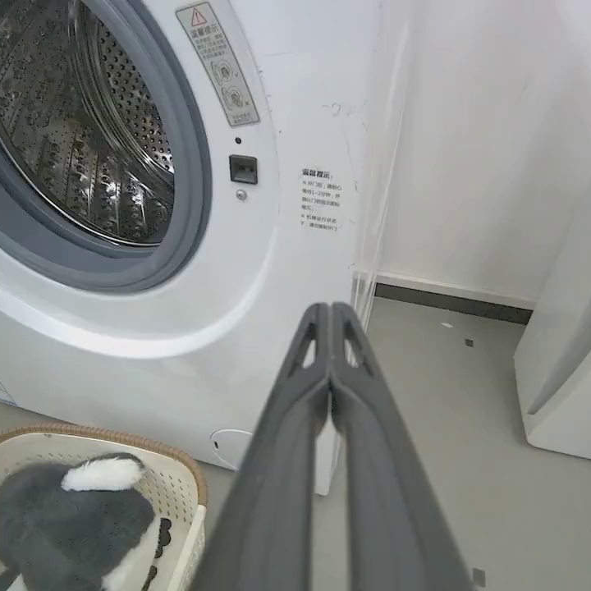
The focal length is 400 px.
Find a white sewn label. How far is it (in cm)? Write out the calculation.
Position in the image: (322, 190)
Opposite edges: (321, 169), (321, 230)
Size in the image = 230 − 169 = 61 px
Real size ≈ 4.6 cm
Distance from the camera = focal length × real size / size in the image = 400 × 4.6 / 61 = 30.2 cm
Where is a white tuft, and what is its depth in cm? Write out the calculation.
Position in the image: (114, 473)
Opposite edges: (66, 474), (142, 474)
Size in the image = 142 − 66 = 76 px
Real size ≈ 9.1 cm
Distance from the camera = focal length × real size / size in the image = 400 × 9.1 / 76 = 47.9 cm
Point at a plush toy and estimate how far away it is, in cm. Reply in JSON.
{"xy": [74, 530], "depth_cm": 43.6}
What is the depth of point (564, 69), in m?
0.644
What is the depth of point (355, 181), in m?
0.290
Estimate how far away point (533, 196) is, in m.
0.764
